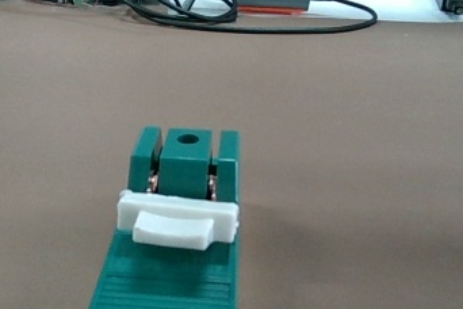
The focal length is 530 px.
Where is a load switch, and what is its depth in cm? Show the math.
Location: (164, 282)
Endpoints: (102, 270), (237, 276)
Size in the image = sqrt((237 - 102)^2 + (276 - 270)^2) = 135 px
Physical size: about 4.2 cm
Depth = focal length * physical size / size in the image = 530 * 4.2 / 135 = 16.5 cm
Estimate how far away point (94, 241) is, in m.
0.227
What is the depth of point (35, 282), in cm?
20.4
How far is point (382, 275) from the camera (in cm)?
21.0
